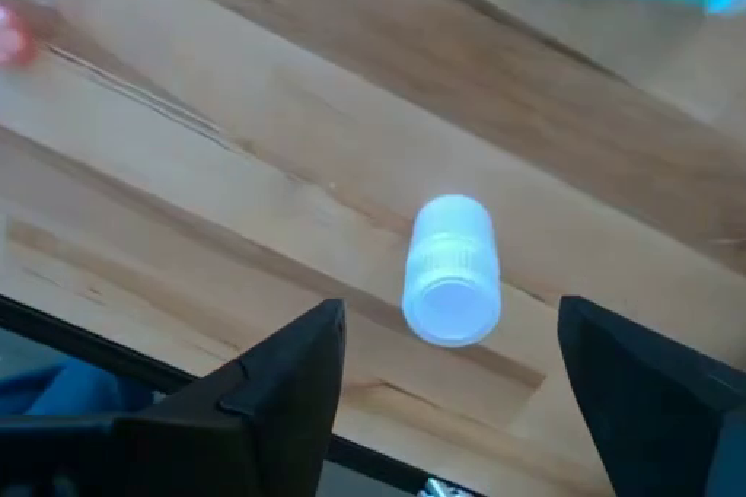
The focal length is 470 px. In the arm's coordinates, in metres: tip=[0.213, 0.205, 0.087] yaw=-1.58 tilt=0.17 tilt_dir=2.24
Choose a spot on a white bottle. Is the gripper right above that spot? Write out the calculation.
White bottle: pixel (452, 298)
Where the gripper would land: (472, 175)
Error right in the image ≈ -0.003 m
Error up in the image ≈ -0.014 m
Image right, in the arm's axes = (cos(yaw), sin(yaw)) = (cos(-1.58), sin(-1.58)) = (-0.009, -1.000)
Image up, in the arm's axes = (-sin(yaw), cos(yaw)) = (1.000, -0.009)
Move = error right × image right + error up × image up = -0.003 × (-0.009, -1.000) + (-0.014) × (1.000, -0.009) = (-0.014, 0.003) m
Target = tip + move = (0.213, 0.205) + (-0.014, 0.003) = (0.199, 0.208) m
Distance to move = √((-0.014)² + 0.003²) = 0.014 m
Lined up (within 0.02 m)? 0.014 < 0.02, so yes
